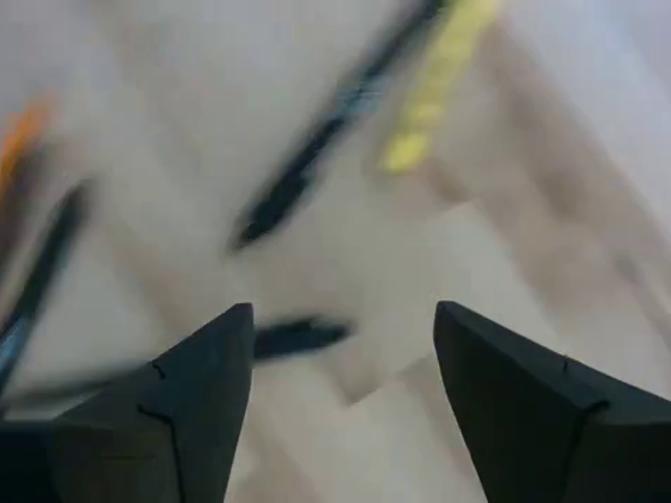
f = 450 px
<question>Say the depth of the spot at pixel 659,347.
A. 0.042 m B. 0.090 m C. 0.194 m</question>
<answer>C</answer>
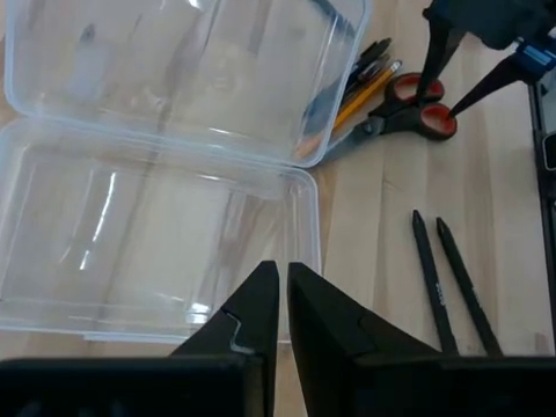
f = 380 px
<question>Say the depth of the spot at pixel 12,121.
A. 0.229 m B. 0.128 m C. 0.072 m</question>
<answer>A</answer>
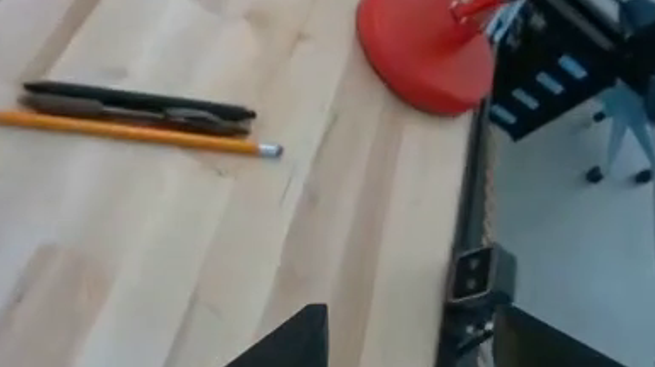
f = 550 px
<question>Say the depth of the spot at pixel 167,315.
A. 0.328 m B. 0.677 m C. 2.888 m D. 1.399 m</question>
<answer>A</answer>
